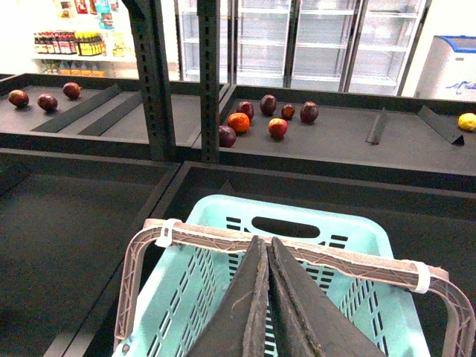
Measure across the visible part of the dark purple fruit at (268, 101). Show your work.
True span ≈ 10.0 cm
Opposite edges: (268, 94), (268, 115)
Span in the image = 115 - 94 = 21 px
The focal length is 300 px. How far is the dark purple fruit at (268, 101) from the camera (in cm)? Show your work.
Depth = focal length * true span / span in the image = 300 * 10.0 / 21 = 142.9 cm
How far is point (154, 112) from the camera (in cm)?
77.2
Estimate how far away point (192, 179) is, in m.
0.826
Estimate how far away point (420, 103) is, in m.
1.460
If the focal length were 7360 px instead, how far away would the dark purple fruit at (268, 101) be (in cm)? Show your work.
Depth = focal length * true span / span in the image = 7360 * 10.0 / 21 = 3504.8 cm
